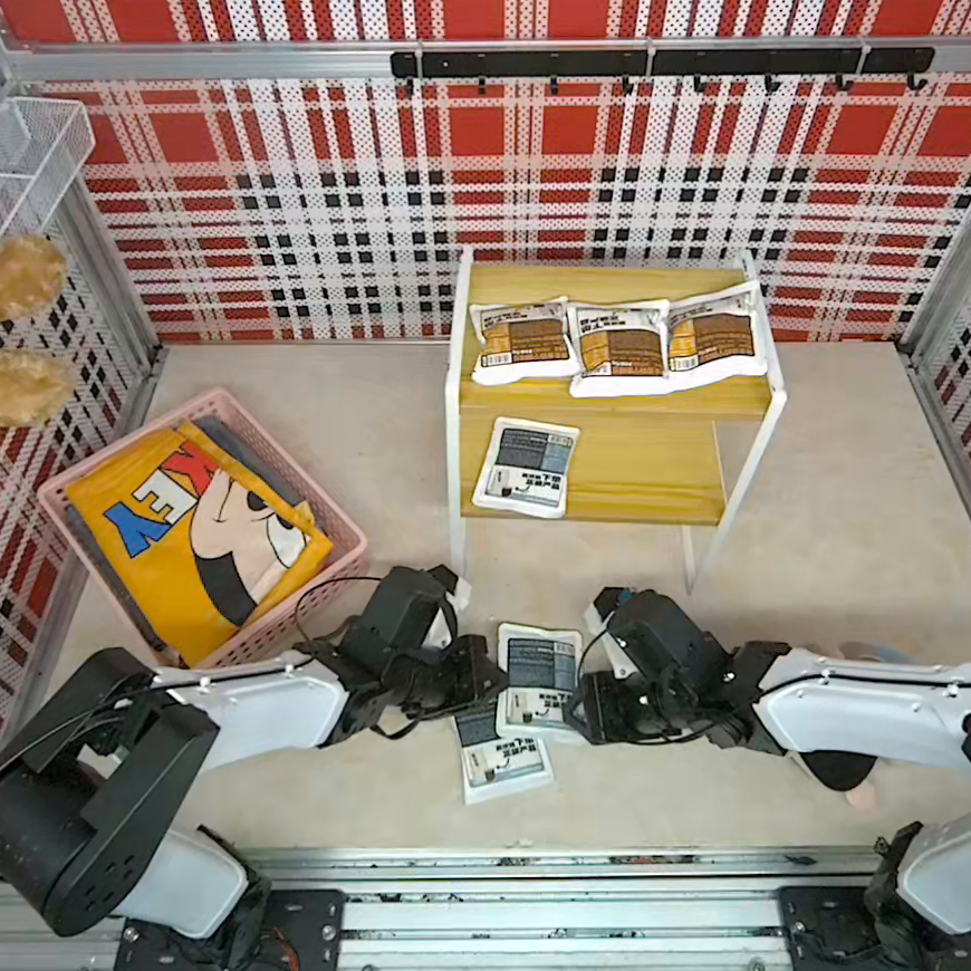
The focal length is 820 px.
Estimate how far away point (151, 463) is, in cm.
98.6
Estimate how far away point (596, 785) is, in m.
0.839
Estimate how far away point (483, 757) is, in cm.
84.4
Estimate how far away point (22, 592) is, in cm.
97.2
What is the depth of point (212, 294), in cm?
121.8
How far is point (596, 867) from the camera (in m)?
0.815
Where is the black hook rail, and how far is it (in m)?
(912, 64), 0.906 m
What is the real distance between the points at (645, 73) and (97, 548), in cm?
81.3
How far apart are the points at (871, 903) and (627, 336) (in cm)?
51.7
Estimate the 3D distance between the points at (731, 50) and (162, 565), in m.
0.860
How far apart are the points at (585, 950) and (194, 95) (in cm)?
99.8
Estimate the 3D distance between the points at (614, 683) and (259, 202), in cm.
75.9
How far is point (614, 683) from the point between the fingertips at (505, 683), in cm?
14.2
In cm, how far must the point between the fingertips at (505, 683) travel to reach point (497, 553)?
17.5
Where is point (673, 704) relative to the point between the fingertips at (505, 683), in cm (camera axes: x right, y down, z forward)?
14.1, -4.4, -19.5
